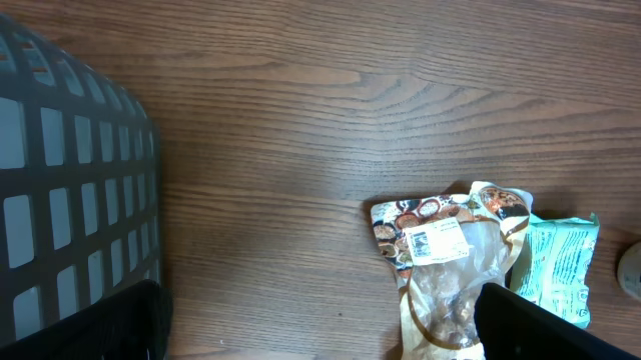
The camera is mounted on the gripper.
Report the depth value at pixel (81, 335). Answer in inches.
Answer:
Around 2.6 inches.
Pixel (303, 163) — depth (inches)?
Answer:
Around 12.4 inches.
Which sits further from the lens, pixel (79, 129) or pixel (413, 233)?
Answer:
Pixel (413, 233).
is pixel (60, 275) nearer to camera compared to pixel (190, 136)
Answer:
Yes.
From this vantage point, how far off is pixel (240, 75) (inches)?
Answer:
Around 12.0 inches.
